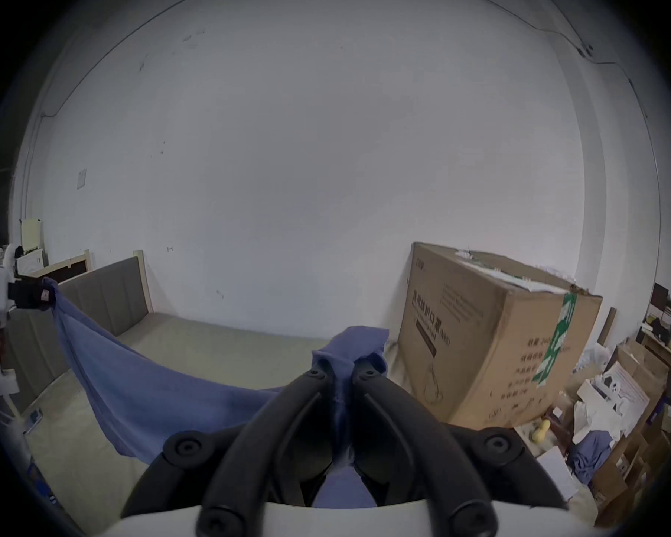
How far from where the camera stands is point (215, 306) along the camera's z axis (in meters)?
1.005

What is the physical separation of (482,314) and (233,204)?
1012mm

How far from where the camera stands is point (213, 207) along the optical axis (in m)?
0.882

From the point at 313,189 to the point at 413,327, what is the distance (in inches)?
27.80

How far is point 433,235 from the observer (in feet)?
2.900

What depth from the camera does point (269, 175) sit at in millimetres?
844

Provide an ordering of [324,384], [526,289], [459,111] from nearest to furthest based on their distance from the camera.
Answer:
[324,384]
[526,289]
[459,111]

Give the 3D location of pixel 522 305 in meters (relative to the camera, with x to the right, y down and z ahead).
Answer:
(0.367, 0.071, 0.303)

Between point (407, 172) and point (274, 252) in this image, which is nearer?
point (407, 172)

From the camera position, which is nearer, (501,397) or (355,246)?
(501,397)

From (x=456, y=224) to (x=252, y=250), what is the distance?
3.126ft

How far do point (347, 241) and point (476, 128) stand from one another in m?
0.870

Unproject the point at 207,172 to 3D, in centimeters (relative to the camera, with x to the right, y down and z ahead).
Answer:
(-62.2, -46.4, 84.0)

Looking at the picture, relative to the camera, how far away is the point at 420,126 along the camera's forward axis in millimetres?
757

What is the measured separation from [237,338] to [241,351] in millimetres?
114

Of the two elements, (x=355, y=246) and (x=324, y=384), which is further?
(x=355, y=246)

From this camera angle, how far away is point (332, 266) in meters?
0.936

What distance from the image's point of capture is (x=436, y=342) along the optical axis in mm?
579

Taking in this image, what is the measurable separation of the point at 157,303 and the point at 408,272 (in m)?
1.476

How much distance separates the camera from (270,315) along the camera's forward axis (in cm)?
100.5

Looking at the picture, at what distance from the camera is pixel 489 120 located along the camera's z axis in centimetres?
70.6

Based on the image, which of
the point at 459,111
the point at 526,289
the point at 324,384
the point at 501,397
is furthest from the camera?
the point at 459,111

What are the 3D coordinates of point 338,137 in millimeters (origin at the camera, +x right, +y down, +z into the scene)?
(10, -557, 793)
